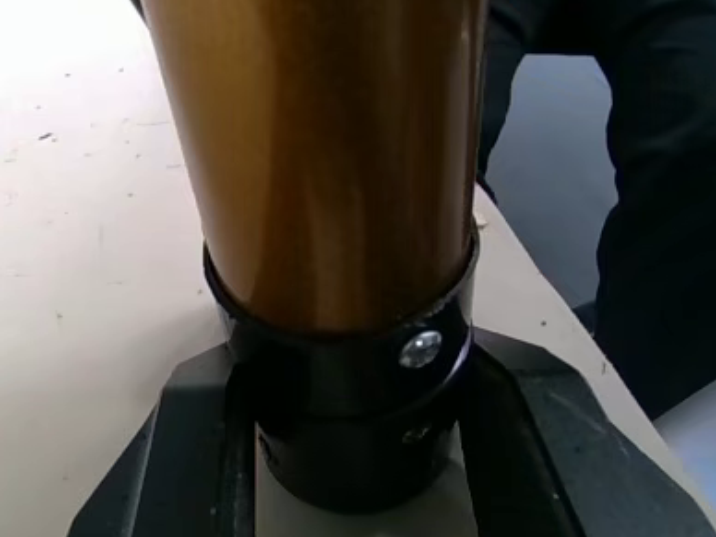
How far back from the spot at (226, 351) is the spot at (711, 165) along the optical axis (centimetres)? Return JSON.
Answer:
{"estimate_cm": 42.0}
The bronze barrel at (310, 78) from the spot at (436, 288), distance (centimetres)? Return JSON.
Answer:
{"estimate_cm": 2.8}
How much further from the camera does the spot at (565, 344) appear to be than the spot at (436, 288) (centimetres)? Return JSON.
Answer:
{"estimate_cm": 3.5}
